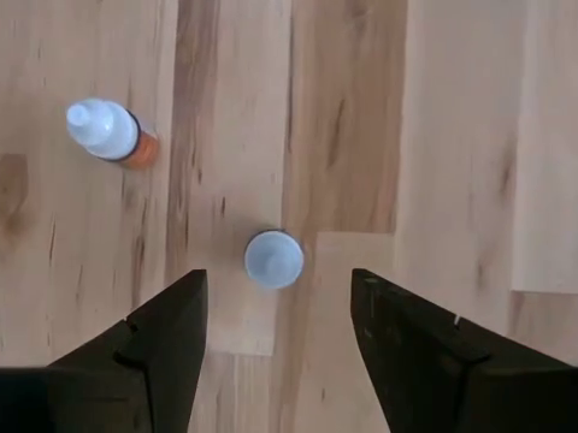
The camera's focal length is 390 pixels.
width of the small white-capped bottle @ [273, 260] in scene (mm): 17
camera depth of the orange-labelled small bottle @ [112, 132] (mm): 114
